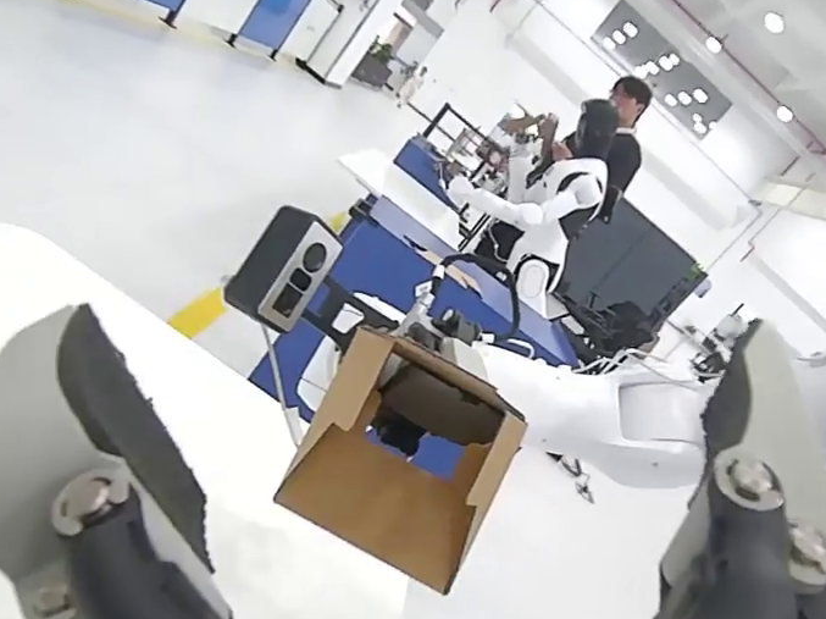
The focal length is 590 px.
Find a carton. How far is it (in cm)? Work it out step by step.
Location: (403, 495)
Opposite edges: (315, 411), (493, 500)
Apparent size = √((493 - 315)² + (500 - 411)²) = 199 px
Real size ≈ 8.0 cm
Distance = focal length · real size / apparent size = 590 · 8.0 / 199 = 23.7 cm
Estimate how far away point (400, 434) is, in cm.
29.3
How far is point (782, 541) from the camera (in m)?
0.077
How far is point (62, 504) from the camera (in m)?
0.075
